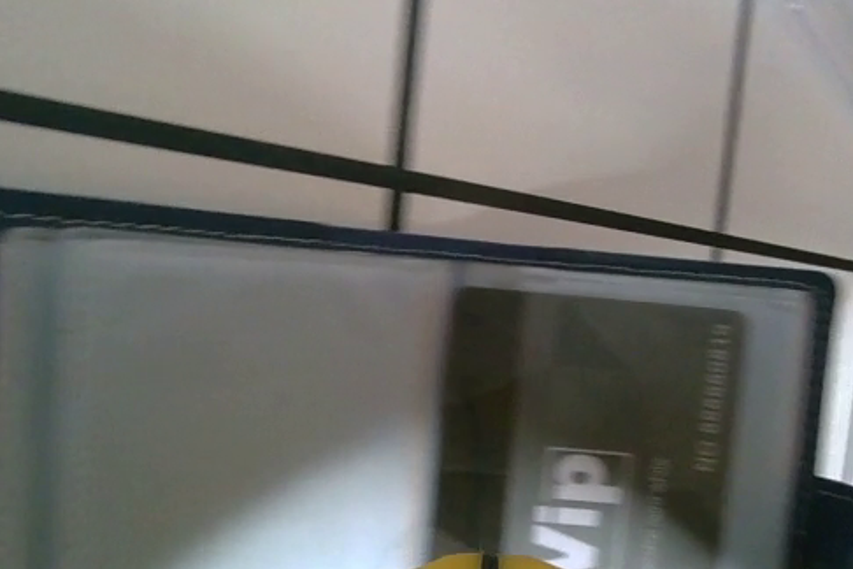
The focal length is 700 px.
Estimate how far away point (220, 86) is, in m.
0.10
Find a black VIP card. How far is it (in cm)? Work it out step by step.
Position in the image: (587, 408)
Endpoints: (443, 436), (728, 466)
Size in pixels = sqrt((728 - 443)**2 + (466 - 436)**2) = 287 px
Real size ~ 5.3 cm
Distance = focal length * real size / size in pixels = 700 * 5.3 / 287 = 12.9 cm
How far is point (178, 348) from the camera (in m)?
0.10
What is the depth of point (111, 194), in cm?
9.6
